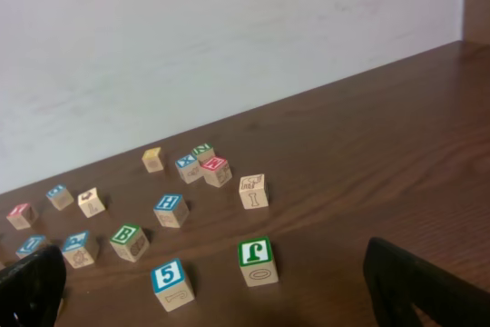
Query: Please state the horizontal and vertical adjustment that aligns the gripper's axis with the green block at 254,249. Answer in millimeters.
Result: Go 42 mm right and 115 mm down.
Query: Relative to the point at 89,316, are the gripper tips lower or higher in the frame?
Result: In the frame, the gripper tips appear higher than the point at 89,316.
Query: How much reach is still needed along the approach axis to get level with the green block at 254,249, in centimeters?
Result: About 14.3 cm, forward only.
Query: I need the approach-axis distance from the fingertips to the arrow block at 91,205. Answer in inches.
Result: Something like 12.2 in.
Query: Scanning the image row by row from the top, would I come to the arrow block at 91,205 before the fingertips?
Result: Yes.
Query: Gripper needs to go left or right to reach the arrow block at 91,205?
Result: Left, that's it.
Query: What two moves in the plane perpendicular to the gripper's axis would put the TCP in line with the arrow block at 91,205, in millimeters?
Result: It's 182 mm left and 176 mm down.
